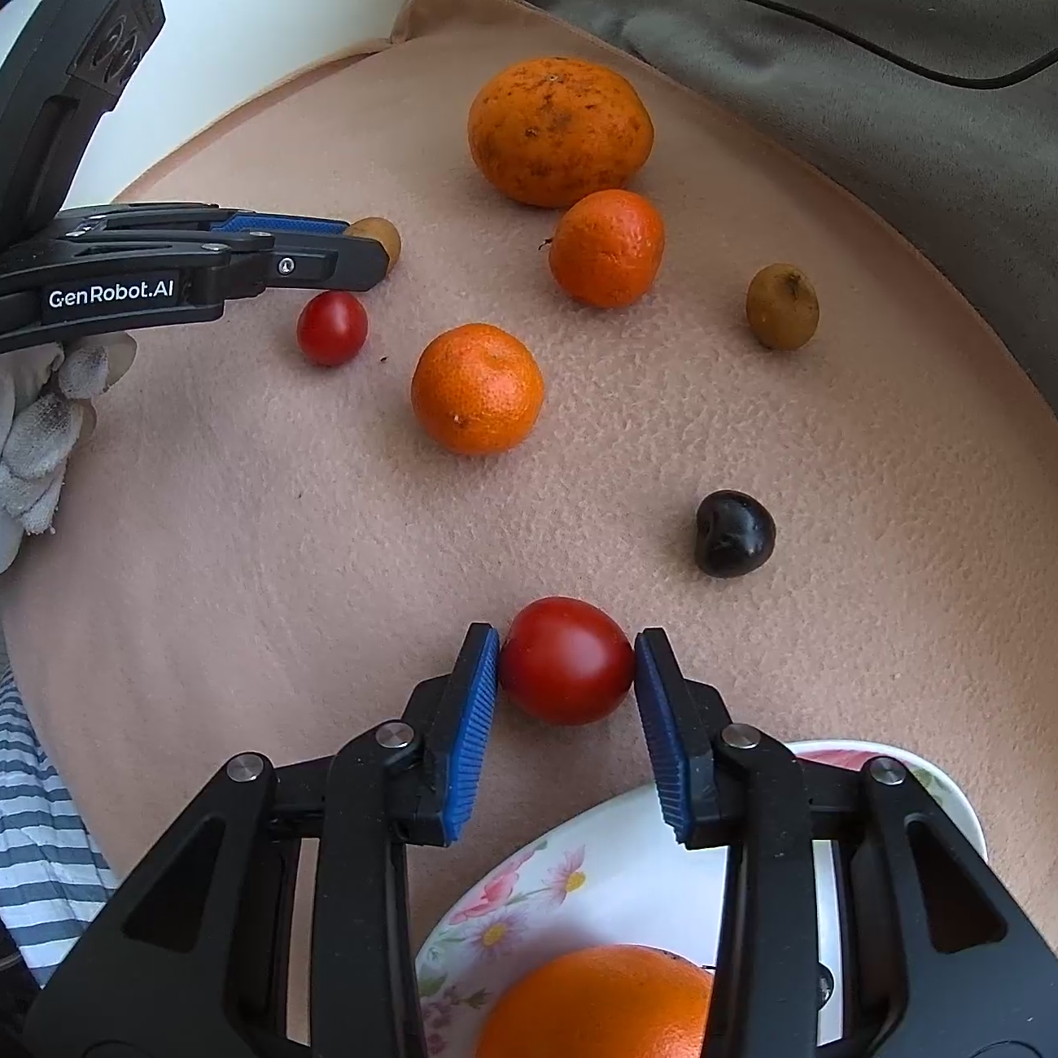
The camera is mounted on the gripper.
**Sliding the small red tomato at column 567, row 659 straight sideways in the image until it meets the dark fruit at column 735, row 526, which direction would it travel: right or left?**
Right.

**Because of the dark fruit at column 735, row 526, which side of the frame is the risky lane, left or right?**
Right.

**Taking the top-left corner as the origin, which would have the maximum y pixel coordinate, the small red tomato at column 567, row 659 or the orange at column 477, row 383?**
The small red tomato.

